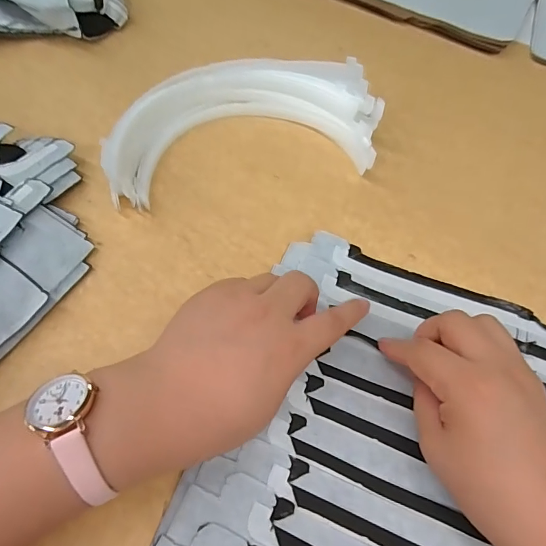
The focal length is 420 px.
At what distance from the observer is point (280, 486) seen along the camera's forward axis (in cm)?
23.5

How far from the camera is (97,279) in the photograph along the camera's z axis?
0.981ft

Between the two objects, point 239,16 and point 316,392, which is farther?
point 239,16

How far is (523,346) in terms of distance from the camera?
0.292 m

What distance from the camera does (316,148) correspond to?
36.9 centimetres

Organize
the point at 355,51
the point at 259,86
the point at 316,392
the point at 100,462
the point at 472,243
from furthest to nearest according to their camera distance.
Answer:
the point at 355,51
the point at 259,86
the point at 472,243
the point at 316,392
the point at 100,462

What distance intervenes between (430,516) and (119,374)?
183mm

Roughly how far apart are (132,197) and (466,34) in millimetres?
411

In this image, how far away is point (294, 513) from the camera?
0.229m

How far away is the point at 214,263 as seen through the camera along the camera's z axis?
0.314 meters

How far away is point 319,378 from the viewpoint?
272 mm

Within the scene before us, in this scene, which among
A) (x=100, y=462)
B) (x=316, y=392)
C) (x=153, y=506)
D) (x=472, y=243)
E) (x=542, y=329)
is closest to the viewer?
(x=100, y=462)

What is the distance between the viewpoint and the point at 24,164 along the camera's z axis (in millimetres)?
317

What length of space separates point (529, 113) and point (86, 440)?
46.6 cm

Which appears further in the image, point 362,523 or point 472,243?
point 472,243

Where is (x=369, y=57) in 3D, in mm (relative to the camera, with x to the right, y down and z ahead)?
(101, -227, 447)

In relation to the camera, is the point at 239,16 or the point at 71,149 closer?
the point at 71,149

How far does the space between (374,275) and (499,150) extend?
192mm

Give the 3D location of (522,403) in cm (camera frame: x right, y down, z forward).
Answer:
(12.3, 6.4, 20.8)

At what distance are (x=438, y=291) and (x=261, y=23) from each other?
0.351 metres

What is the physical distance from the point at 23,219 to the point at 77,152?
0.258ft

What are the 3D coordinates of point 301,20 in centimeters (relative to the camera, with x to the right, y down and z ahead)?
(3.1, -27.7, 46.5)

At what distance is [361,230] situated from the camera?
1.104 feet
